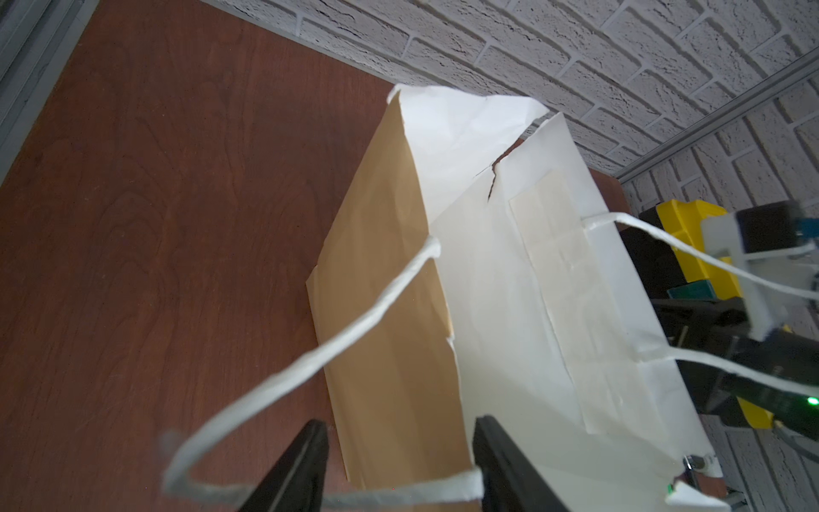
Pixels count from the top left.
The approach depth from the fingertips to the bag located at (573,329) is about 8.6 cm.
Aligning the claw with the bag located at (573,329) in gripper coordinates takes 11.1 cm right and 3.4 cm down.
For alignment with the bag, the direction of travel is right.
